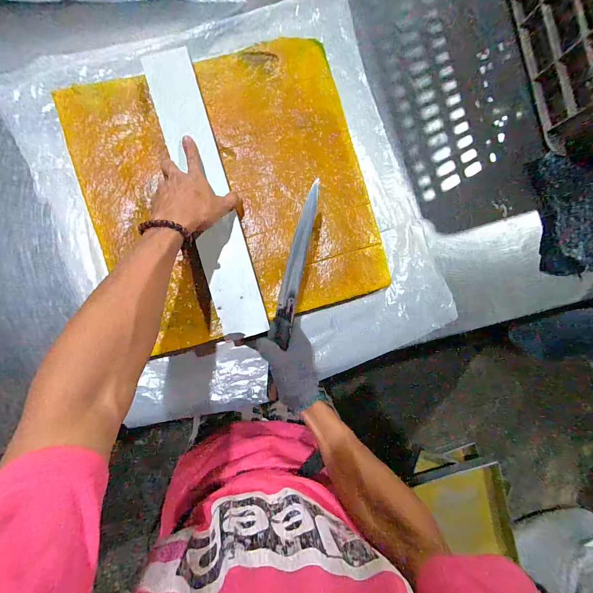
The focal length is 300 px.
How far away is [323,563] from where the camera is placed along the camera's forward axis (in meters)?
0.25

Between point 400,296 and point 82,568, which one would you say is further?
point 400,296

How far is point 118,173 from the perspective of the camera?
17.98 inches

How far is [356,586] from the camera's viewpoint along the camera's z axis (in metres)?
0.24

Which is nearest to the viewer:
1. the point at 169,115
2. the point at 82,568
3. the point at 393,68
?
the point at 82,568

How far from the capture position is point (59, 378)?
231 mm

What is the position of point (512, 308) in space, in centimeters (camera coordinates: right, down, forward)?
(40.4, 2.3, 55.8)

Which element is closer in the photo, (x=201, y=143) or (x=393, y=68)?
(x=201, y=143)

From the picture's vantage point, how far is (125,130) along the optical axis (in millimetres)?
460

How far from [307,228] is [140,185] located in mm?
273

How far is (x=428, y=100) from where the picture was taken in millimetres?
537

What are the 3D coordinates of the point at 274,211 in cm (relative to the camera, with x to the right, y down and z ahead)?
(-3.6, -13.6, 48.0)

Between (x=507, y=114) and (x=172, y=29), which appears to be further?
(x=507, y=114)

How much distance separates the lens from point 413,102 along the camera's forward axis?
0.54m

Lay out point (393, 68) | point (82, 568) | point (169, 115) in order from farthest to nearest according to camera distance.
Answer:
point (393, 68) > point (169, 115) > point (82, 568)

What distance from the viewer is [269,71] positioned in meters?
0.48

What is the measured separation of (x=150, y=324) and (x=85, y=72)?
457 millimetres

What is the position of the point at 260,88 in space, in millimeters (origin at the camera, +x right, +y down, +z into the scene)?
(-58, -333, 478)

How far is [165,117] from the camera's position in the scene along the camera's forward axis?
449mm

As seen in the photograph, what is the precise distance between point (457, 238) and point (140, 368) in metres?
0.55

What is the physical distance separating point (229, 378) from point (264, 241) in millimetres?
236

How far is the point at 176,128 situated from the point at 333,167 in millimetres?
247

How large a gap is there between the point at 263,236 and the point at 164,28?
0.36 meters
